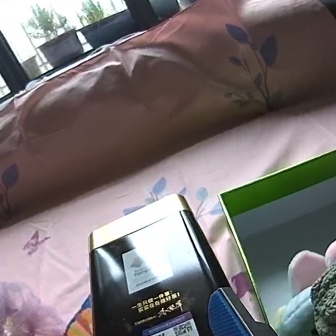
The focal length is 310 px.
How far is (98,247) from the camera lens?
9.38 inches

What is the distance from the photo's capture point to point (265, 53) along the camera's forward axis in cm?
55.6

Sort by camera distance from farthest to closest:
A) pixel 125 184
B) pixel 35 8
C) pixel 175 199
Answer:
pixel 35 8 → pixel 125 184 → pixel 175 199

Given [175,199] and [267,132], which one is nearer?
[175,199]

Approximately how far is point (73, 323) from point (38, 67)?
122.9 centimetres

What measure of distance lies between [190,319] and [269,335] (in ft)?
0.263

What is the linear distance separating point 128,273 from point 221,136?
39.5cm

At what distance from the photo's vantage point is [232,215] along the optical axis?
1.082 feet

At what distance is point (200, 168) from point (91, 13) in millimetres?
1014

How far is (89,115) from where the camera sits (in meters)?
0.581

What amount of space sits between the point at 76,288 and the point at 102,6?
1170 millimetres

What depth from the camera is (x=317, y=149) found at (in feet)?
1.419

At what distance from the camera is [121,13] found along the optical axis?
3.854 ft

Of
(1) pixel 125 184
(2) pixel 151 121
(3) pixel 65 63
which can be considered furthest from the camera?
(3) pixel 65 63

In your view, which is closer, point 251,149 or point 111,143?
point 251,149

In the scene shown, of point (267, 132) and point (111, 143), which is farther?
point (111, 143)

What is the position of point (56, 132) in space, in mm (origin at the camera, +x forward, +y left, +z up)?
(581, 215, 73)

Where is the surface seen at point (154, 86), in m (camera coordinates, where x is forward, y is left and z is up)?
(0.585, 0.023, 0.155)

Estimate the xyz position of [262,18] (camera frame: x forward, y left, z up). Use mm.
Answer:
(559, -200, 298)

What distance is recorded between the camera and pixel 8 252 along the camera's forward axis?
486mm

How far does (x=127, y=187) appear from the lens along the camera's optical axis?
20.87 inches

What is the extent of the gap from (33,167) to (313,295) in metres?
0.561

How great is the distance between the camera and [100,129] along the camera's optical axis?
0.583m
